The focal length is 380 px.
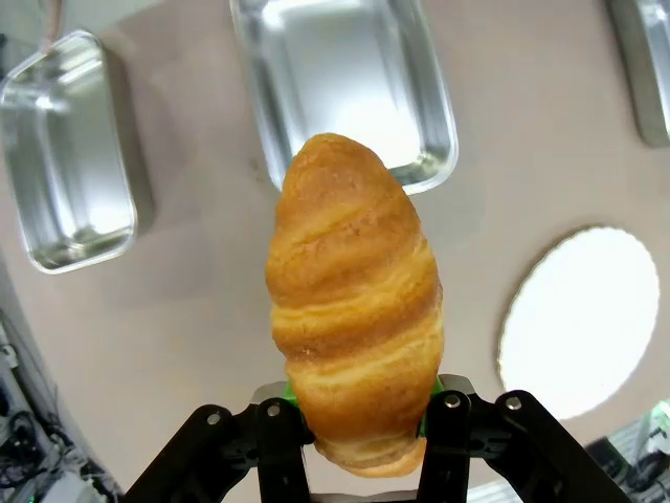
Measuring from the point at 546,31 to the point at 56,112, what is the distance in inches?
18.50

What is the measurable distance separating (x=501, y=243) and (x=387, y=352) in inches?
10.38

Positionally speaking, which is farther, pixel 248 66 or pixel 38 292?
pixel 38 292

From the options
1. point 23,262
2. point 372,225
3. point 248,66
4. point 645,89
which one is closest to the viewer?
point 372,225

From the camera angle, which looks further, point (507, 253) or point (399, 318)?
point (507, 253)

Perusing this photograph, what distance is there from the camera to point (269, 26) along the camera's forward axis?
263 millimetres

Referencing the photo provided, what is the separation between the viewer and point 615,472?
501 millimetres

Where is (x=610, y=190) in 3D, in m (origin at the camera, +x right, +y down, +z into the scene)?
(0.280, -0.068, 0.311)

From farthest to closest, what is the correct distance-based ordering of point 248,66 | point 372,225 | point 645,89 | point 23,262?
point 23,262 → point 645,89 → point 248,66 → point 372,225

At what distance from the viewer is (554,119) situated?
294 millimetres

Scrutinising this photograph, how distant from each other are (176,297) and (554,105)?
39.1cm

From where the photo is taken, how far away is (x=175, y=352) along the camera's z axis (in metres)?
0.34

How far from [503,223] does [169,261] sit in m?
0.30

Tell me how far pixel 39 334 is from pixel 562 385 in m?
0.60

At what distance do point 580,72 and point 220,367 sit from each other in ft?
1.49

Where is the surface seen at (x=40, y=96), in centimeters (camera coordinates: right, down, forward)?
(-28.6, -15.5, 26.4)

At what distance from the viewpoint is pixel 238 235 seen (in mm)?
315

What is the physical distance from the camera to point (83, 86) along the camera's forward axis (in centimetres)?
27.1

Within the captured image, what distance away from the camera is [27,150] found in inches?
10.39

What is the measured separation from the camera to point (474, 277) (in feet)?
1.08

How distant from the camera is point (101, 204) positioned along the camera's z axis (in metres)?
0.30

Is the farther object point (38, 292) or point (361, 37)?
point (38, 292)

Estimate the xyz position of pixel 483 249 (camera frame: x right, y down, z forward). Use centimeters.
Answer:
(13.2, -0.7, 32.4)
